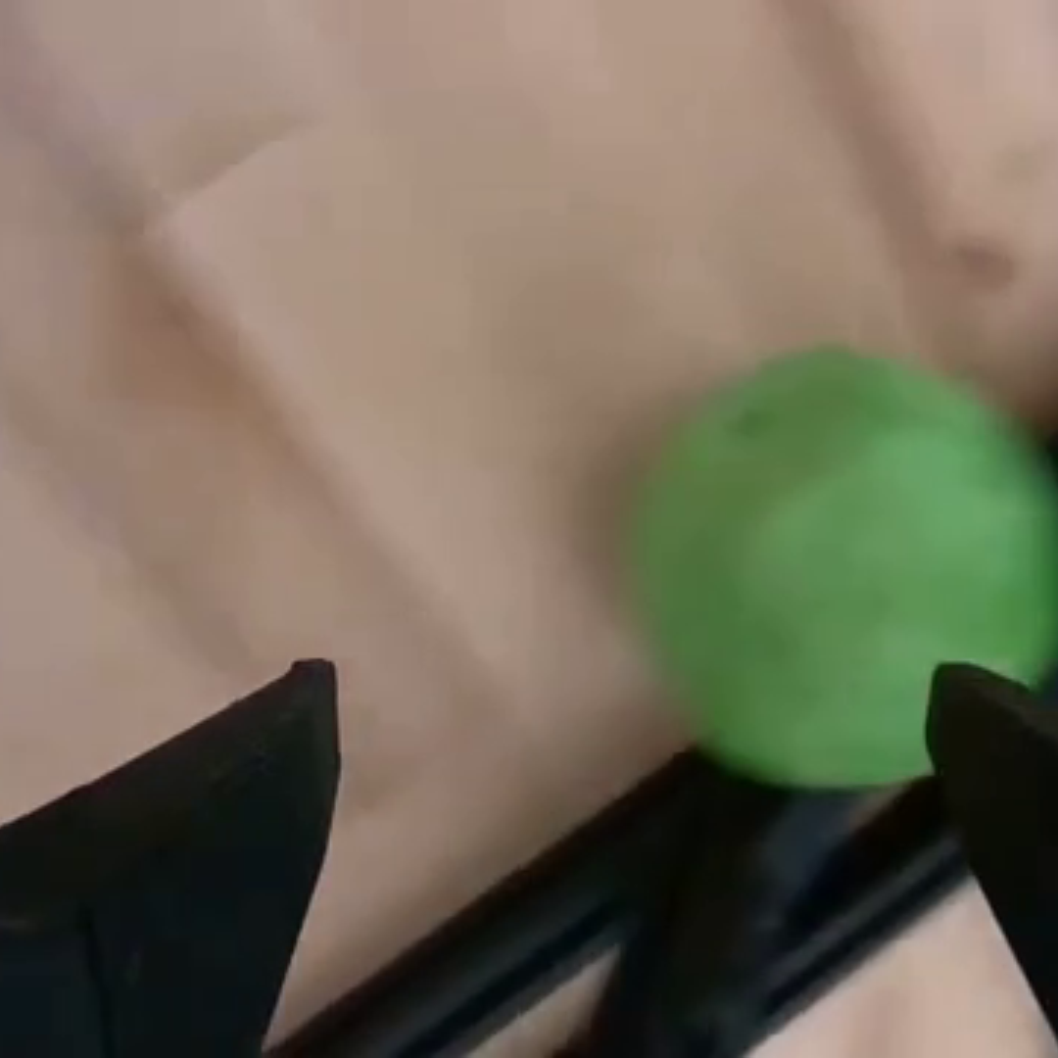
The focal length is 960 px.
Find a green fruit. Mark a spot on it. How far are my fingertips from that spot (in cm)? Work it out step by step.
Where the fingertips would meet: at (656, 695), depth ≈ 10.9 cm
Green fruit: at (850, 530), depth ≈ 15.5 cm
Forward = object depth − fingertip depth = 15.5 − 10.9 = 4.6 cm
Right of the fingertips ≈ 3.6 cm
Down from the fingertips ≈ -1.9 cm
Total distance = √(forward² + right² + down²) = √(4.6² + 3.6² + (-1.9)²) = 6.1 cm
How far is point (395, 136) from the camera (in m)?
0.18
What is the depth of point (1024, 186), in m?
0.22
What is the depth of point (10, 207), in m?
0.17
